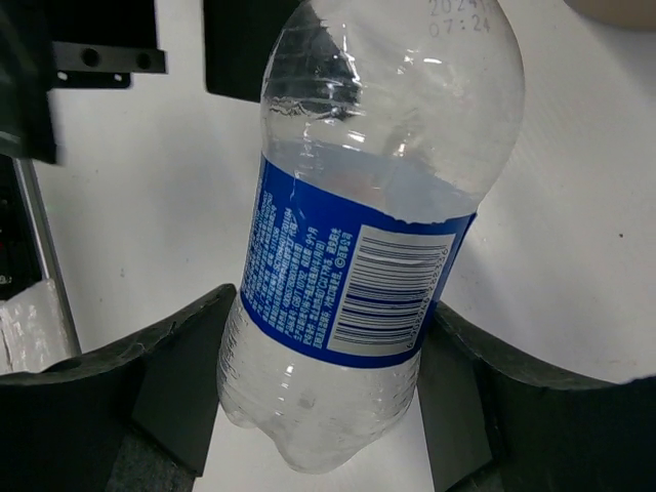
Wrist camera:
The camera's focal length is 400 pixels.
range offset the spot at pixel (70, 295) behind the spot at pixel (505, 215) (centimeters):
14.8
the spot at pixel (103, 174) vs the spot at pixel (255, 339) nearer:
spot at pixel (255, 339)
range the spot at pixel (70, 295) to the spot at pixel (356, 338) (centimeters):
44.8
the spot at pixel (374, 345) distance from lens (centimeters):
9.8
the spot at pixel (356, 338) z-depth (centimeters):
9.6
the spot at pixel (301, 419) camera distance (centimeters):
10.4
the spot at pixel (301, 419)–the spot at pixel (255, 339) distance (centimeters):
2.4
